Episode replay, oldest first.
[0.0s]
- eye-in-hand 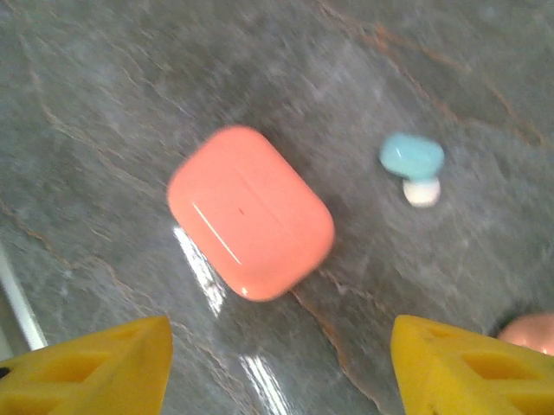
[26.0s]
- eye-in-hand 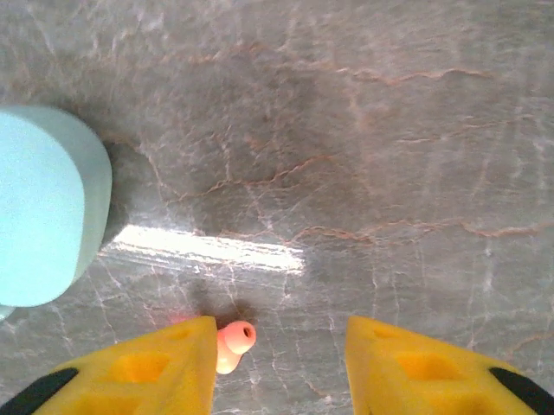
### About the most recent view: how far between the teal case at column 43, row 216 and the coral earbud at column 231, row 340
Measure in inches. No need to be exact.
Just about 3 inches.

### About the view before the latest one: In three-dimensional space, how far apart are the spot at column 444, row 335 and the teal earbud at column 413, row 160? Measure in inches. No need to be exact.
Roughly 2 inches.

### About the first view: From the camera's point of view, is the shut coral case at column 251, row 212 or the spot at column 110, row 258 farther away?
Probably the spot at column 110, row 258.

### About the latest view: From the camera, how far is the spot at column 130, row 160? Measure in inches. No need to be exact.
Approximately 4 inches.

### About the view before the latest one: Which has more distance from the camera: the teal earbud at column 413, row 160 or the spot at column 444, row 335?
I think the teal earbud at column 413, row 160.

